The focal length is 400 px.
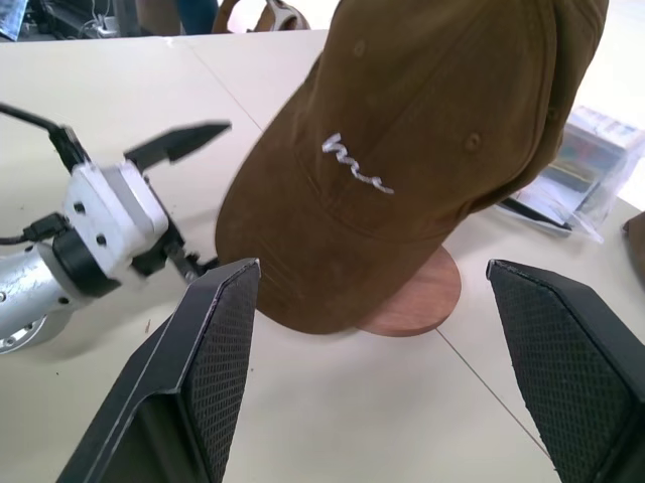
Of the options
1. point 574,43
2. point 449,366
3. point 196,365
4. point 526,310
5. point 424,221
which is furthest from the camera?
point 449,366

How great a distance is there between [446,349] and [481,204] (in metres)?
0.156

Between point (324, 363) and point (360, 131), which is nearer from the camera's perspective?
point (360, 131)

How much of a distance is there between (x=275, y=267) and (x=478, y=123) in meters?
0.158

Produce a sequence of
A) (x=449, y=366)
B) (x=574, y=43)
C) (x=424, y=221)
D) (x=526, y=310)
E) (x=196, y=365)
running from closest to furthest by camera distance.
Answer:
(x=196, y=365) < (x=526, y=310) < (x=574, y=43) < (x=424, y=221) < (x=449, y=366)

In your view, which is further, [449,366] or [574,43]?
[449,366]

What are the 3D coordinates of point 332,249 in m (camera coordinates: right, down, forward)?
(0.011, 0.006, 0.265)

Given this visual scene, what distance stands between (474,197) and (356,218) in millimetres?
73

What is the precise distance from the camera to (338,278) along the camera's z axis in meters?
0.280

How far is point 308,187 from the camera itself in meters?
0.248

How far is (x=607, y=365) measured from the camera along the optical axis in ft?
0.197

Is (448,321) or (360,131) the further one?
(448,321)

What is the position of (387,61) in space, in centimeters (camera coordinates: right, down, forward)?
(3.5, -8.7, 19.4)

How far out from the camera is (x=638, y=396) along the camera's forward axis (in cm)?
5.5

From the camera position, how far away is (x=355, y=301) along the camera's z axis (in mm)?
301

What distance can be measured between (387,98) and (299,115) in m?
0.070

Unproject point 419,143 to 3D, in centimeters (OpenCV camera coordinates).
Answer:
(5.5, -5.1, 20.8)

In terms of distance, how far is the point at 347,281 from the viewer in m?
0.283

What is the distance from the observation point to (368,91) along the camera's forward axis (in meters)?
0.202

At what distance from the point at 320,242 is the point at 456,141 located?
4.09 inches

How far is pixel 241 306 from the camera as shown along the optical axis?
8.4 centimetres

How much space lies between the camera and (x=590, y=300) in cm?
7.1

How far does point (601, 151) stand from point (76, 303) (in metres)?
0.609
